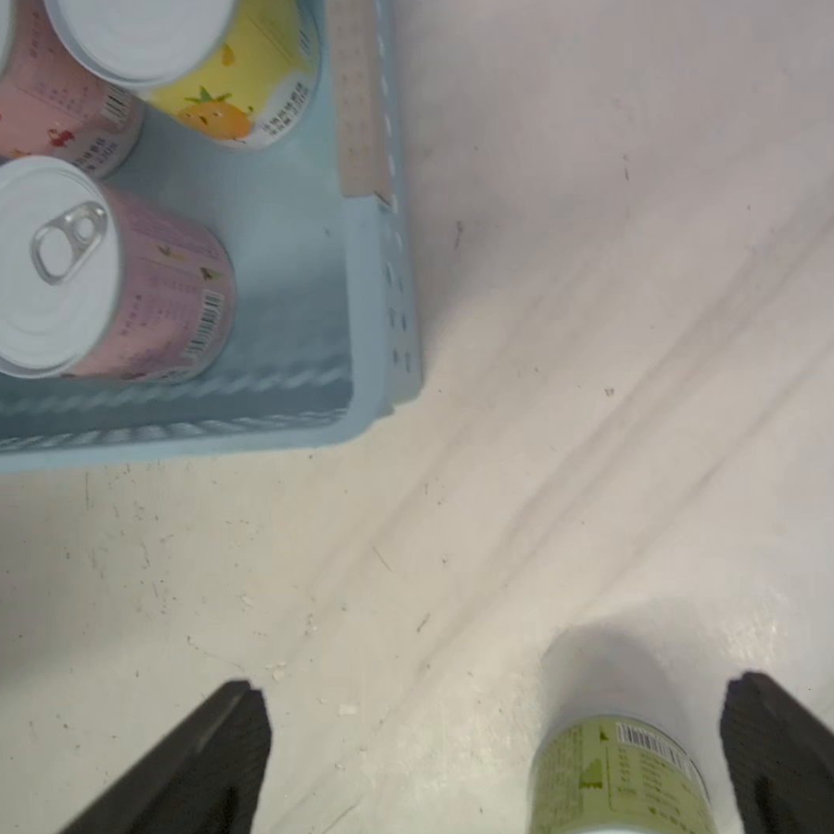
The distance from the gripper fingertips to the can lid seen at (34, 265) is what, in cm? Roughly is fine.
The gap is 22cm.
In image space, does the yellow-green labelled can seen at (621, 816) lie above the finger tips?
No.
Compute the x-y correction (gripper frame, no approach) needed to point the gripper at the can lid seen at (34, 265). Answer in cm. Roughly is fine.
It's 17cm left and 4cm up.
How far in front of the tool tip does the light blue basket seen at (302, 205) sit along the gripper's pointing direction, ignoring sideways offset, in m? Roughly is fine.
0.19m forward.
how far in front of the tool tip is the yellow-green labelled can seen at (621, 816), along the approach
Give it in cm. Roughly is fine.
Close to 3cm.
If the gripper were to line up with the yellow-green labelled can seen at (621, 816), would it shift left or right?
The answer is right.
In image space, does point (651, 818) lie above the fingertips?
No.
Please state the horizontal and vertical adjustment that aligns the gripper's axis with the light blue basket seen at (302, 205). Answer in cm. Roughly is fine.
It's 9cm left and 6cm up.
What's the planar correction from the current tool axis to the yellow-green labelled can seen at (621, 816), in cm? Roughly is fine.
The gripper should go 4cm right and 10cm down.
